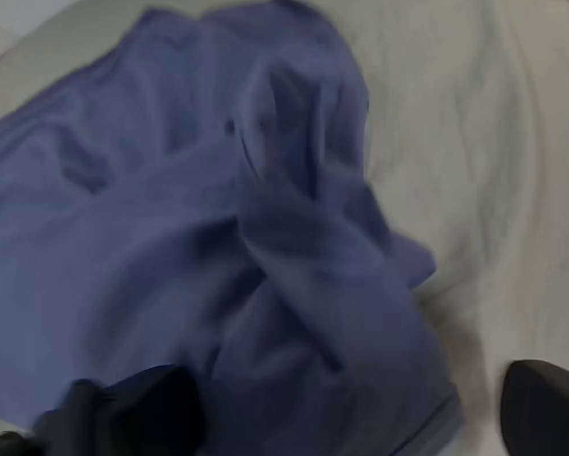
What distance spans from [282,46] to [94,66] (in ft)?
0.683

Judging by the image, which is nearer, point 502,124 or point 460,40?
point 502,124

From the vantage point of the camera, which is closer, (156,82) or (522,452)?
(522,452)

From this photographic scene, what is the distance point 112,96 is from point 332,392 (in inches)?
9.81

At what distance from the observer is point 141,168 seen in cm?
17.5

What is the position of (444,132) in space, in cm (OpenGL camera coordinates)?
(8.5, 5.2, -15.5)

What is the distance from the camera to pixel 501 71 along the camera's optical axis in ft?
0.564

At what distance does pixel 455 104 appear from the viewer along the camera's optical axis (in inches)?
6.46

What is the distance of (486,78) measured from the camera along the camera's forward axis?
6.71 inches

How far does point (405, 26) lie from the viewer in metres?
0.218

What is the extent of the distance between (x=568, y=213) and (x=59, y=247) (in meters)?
0.271

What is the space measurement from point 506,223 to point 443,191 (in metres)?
0.033

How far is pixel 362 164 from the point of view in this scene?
0.153m

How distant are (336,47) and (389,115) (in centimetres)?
7.0

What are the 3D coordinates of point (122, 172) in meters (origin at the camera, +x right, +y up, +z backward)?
(-0.097, 0.031, -0.180)

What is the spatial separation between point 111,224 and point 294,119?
0.351 feet

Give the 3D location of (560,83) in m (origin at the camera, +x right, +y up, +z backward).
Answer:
(0.190, 0.105, -0.157)

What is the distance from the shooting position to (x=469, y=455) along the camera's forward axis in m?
0.085

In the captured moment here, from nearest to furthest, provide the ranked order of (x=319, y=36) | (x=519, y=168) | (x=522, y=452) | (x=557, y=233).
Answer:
(x=522, y=452)
(x=557, y=233)
(x=519, y=168)
(x=319, y=36)

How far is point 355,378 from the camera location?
0.094 m

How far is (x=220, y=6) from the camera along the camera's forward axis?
30.6 cm

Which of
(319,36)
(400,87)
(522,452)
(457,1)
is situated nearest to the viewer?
(522,452)

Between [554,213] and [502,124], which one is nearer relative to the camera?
[554,213]
